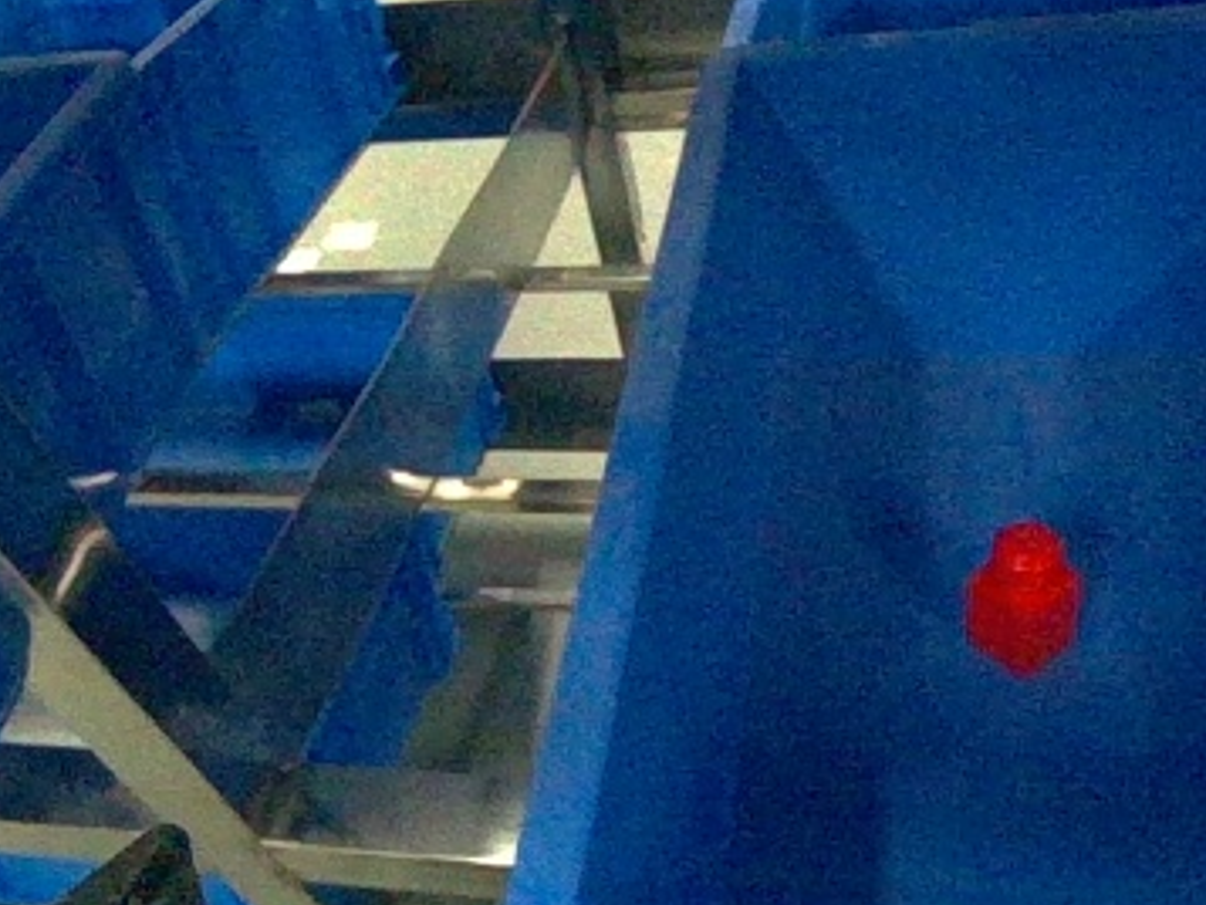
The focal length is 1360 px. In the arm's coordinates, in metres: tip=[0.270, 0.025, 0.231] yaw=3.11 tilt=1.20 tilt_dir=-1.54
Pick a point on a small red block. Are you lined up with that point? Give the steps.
Small red block: pixel (1021, 596)
Going straight down, the gripper lands: below the image
Gap right in the image ≈ 0.076 m
Gap up in the image ≈ 0.270 m
Image right, in the arm's axes = (cos(yaw), sin(yaw)) = (cos(3.11), sin(3.11)) = (-1.000, 0.032)
Image up, in the arm's axes = (-sin(yaw), cos(yaw)) = (-0.032, -1.000)
Move = gap right × image right + gap up × image up = 0.076 × (-1.000, 0.032) + 0.270 × (-0.032, -1.000) = (-0.085, -0.268) m
Target = tip + move = (0.270, 0.025) + (-0.085, -0.268) = (0.185, -0.243) m
Length of the move = √((-0.085)² + (-0.268)²) = 0.281 m
Lined up (within 0.02 m)? 0.281 ≥ 0.02, so no
